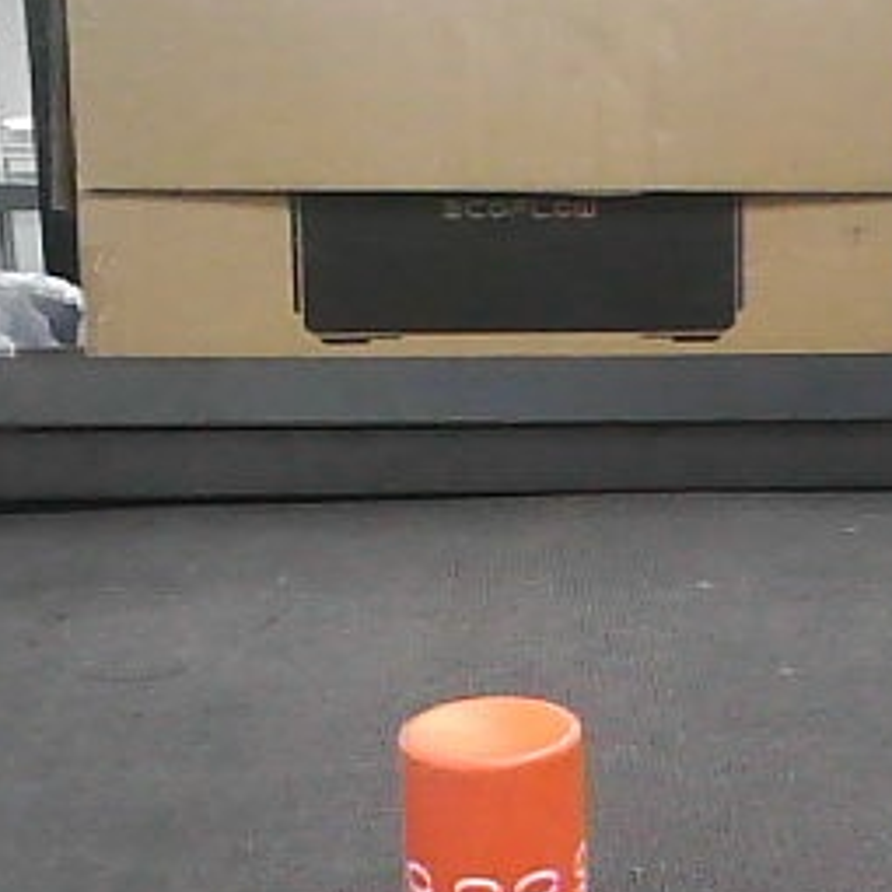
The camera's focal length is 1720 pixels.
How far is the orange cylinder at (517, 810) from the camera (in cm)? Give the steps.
Real span ≈ 4.6 cm
Edge pixels: (402, 814), (591, 808)
Span in the image = √((591 - 402)² + (814 - 808)²) = 189 px
Distance = focal length × real span / span in the image = 1720 × 4.6 / 189 = 41.9 cm
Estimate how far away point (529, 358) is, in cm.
88.9
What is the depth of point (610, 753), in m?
0.59
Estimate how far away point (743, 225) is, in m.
0.90
